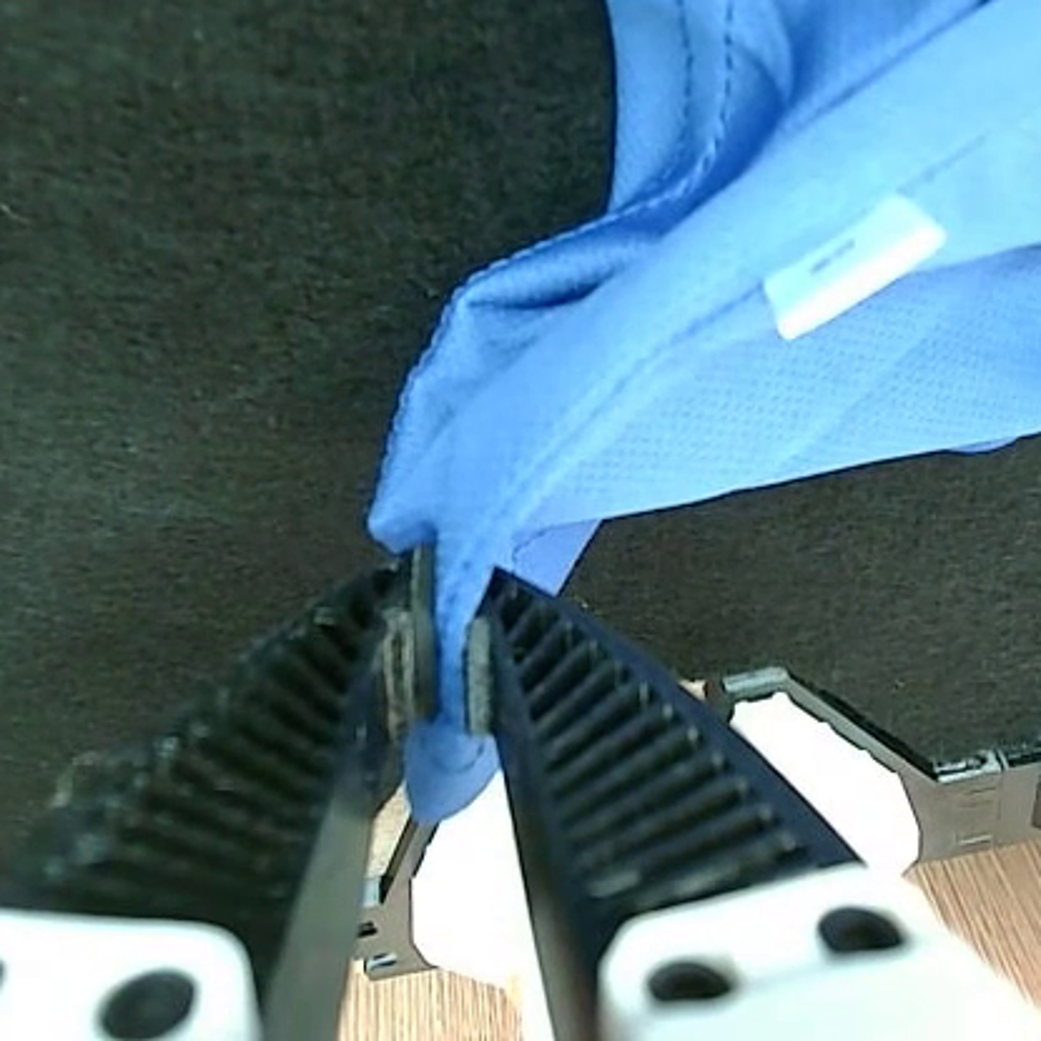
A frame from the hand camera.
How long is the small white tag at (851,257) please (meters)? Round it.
About 0.02 meters.
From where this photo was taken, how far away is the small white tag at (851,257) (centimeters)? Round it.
About 14 centimeters.
